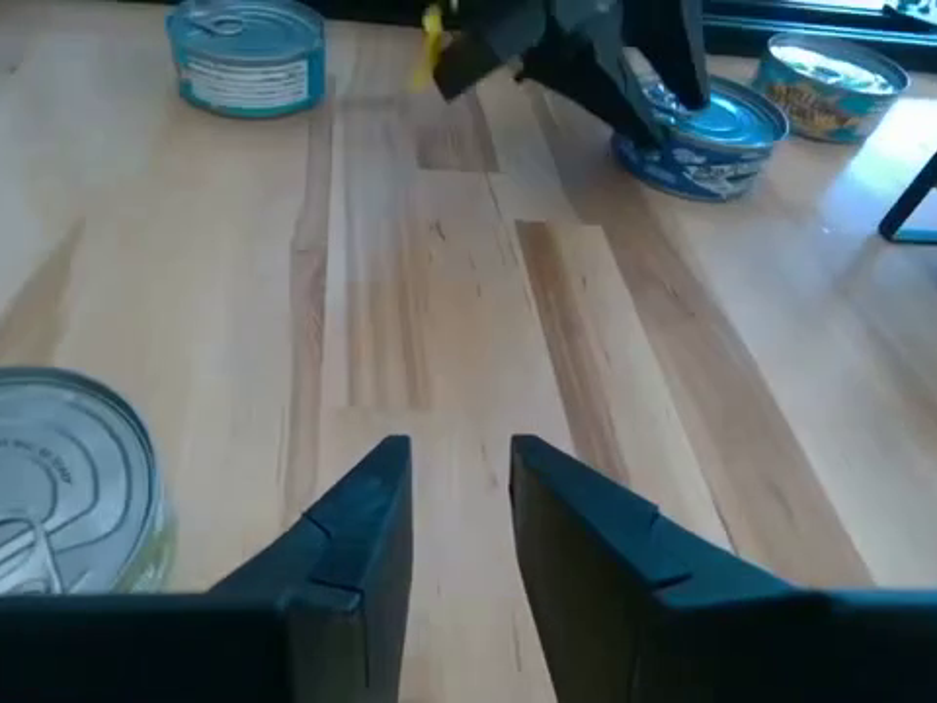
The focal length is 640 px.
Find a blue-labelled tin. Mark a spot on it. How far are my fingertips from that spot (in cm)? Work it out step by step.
Where the fingertips would meet: pixel (474, 463), depth ≈ 10.9 cm
Blue-labelled tin: pixel (248, 41), depth ≈ 32.9 cm
Forward = object depth − fingertip depth = 32.9 − 10.9 = 22.0 cm
Right of the fingertips ≈ -9.6 cm
Down from the fingertips ≈ -18.1 cm
Straight-line distance = √(forward² + right² + down²) = √(22.0² + (-9.6)² + (-18.1)²) = 30.1 cm
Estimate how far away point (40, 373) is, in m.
0.173
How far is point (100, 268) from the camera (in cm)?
25.1
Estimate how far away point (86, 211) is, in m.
0.272
